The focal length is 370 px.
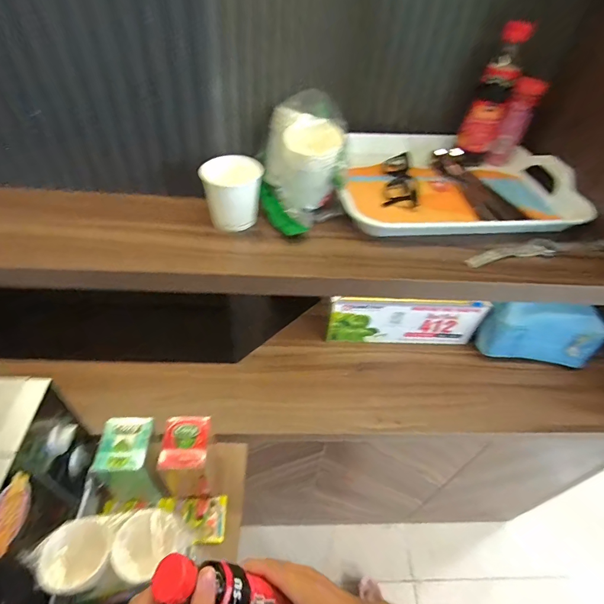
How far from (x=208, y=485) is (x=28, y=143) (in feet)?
2.32

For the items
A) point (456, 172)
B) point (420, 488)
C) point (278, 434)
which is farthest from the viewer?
point (420, 488)

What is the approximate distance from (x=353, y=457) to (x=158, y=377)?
0.48 meters

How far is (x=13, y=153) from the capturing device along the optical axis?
691mm

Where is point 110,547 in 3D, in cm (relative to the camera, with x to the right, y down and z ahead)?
(-22.1, 28.3, 42.9)

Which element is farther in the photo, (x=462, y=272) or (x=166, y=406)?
(x=166, y=406)

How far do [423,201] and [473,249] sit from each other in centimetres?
13.9

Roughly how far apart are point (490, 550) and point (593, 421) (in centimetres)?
91.2

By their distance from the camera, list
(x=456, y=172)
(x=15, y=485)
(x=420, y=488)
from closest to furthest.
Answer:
(x=15, y=485) < (x=456, y=172) < (x=420, y=488)

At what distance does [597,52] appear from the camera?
1.681ft

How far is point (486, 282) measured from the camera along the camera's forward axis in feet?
1.59

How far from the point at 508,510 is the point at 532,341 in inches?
23.55

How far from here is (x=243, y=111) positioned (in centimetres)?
47.9

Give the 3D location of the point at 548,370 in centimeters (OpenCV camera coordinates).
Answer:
(60.0, 16.6, 90.6)

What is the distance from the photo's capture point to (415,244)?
0.51 metres

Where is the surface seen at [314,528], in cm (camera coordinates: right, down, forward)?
(4.5, 80.6, 132.5)

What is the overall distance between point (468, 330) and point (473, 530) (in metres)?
1.03

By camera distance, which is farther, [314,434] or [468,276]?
[314,434]

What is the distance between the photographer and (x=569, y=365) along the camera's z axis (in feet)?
3.05

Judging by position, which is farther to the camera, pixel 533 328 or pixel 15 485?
pixel 533 328

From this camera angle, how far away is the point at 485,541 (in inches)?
56.95

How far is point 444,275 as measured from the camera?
48.4 cm

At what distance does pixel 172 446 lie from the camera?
564mm
